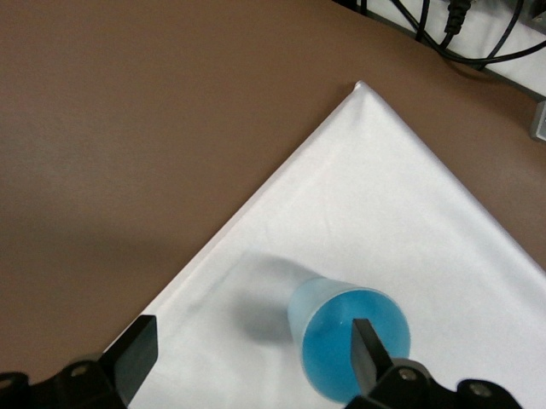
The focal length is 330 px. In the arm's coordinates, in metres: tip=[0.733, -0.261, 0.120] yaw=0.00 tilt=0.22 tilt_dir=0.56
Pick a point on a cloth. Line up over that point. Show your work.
Cloth: at (363, 208)
Spot straight below the gripper: (237, 284)
Offset right in the picture ≈ 0.116 m
Offset up in the picture ≈ 0.065 m
Picture right, in the arm's axes = (cos(yaw), sin(yaw)) = (cos(0.00), sin(0.00)) = (1.000, 0.000)
Picture up, in the arm's axes = (-sin(yaw), cos(yaw)) = (0.000, 1.000)
Move = offset right × picture right + offset up × picture up = 0.116 × (1.000, 0.000) + 0.065 × (0.000, 1.000) = (0.116, 0.065) m
Target = tip + move = (0.733, -0.261) + (0.116, 0.065) = (0.849, -0.196) m
Length of the move = √(0.116² + 0.065²) = 0.133 m
Lined up to begin with (within 0.02 m)? 0.133 ≥ 0.02, so no
